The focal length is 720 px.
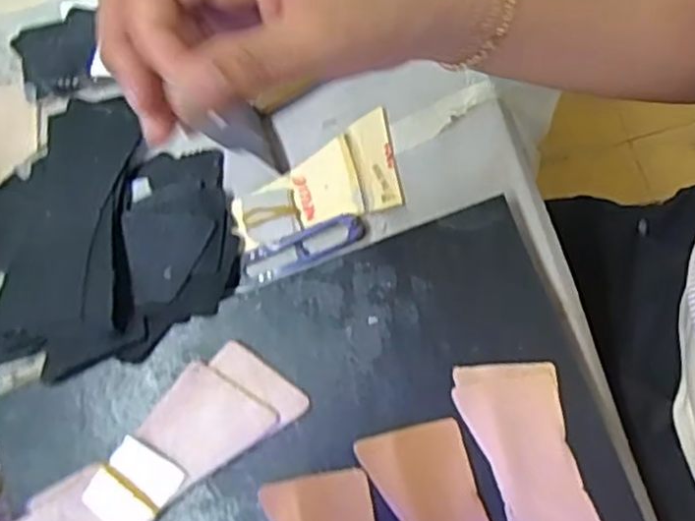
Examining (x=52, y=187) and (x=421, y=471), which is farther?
(x=52, y=187)

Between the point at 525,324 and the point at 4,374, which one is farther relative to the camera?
the point at 4,374

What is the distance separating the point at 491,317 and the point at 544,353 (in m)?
0.036

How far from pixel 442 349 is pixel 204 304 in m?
0.136

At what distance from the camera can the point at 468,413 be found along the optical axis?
0.386 m

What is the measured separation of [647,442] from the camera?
1.360ft

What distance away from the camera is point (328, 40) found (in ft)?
0.818

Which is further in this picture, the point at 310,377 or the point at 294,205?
the point at 294,205

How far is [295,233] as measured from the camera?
43.8 cm

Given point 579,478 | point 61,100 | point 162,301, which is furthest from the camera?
point 61,100

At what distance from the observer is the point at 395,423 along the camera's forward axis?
1.295ft

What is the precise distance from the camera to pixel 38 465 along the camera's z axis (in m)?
0.408

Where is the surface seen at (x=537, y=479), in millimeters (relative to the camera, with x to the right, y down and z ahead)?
(101, 116, 378)

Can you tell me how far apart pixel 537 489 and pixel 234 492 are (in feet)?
0.523

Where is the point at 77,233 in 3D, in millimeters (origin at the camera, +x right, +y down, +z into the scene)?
(-150, -16, 434)

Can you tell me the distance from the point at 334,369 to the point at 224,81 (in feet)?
0.674

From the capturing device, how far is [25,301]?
16.88 inches

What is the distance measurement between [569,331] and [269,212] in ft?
0.627

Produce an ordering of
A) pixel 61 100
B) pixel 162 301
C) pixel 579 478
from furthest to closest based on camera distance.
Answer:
1. pixel 61 100
2. pixel 162 301
3. pixel 579 478

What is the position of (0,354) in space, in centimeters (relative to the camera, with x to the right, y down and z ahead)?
(-19.3, 5.2, 44.5)

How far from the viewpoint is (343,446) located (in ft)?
1.293

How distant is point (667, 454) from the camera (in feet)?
1.338
